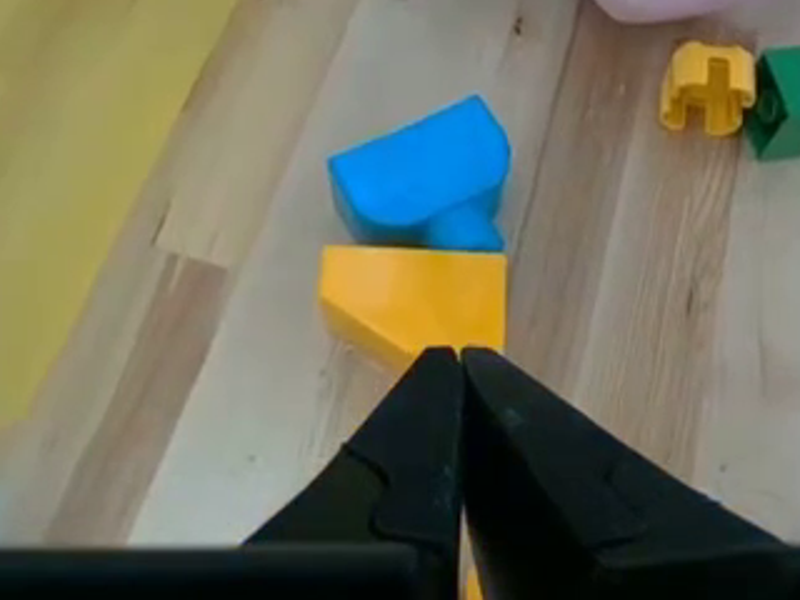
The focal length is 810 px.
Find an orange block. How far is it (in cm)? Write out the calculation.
Location: (418, 296)
Endpoints: (322, 304), (507, 313)
Size in the image = √((507 - 322)² + (313 - 304)²) = 185 px
Real size ≈ 6.1 cm
Distance = focal length × real size / size in the image = 810 × 6.1 / 185 = 26.7 cm
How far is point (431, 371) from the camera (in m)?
0.096
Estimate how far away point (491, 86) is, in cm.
34.7
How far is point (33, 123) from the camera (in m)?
0.343
